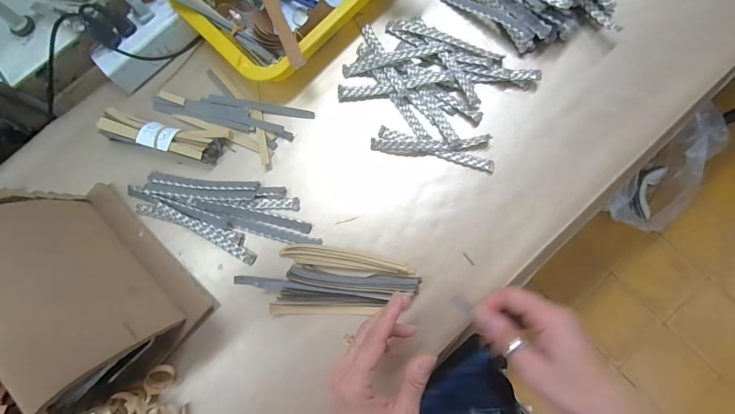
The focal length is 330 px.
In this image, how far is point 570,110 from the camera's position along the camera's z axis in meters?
0.374

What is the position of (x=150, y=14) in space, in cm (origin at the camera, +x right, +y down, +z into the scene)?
(-25.7, -22.8, 39.0)

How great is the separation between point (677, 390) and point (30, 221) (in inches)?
57.33

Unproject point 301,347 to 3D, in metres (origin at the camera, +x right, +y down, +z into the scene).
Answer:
(-0.071, 0.151, 0.354)

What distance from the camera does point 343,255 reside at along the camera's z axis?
0.369 m

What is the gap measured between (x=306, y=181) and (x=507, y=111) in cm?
24.6

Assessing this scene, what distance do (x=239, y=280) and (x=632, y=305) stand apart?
113.2 centimetres

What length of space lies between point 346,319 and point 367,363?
10.4 cm

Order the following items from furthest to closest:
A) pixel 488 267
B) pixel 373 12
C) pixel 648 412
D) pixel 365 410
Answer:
pixel 648 412 > pixel 373 12 > pixel 488 267 > pixel 365 410

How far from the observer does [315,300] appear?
35.4cm

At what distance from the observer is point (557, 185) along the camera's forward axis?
356mm

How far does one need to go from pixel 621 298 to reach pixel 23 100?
135.6 centimetres

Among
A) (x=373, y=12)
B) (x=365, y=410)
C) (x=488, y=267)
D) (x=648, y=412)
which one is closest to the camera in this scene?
(x=365, y=410)

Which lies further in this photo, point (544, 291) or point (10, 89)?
point (544, 291)

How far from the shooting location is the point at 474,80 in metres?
0.389

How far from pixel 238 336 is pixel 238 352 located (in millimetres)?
16

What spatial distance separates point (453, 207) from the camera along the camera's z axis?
1.203 ft

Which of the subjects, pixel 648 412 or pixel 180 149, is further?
pixel 648 412

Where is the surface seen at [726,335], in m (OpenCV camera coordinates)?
(1.036, 0.371, 0.946)

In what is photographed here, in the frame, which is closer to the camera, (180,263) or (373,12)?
(180,263)

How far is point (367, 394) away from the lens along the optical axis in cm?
24.7

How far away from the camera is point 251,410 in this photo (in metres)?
0.348

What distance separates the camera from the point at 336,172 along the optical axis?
382mm
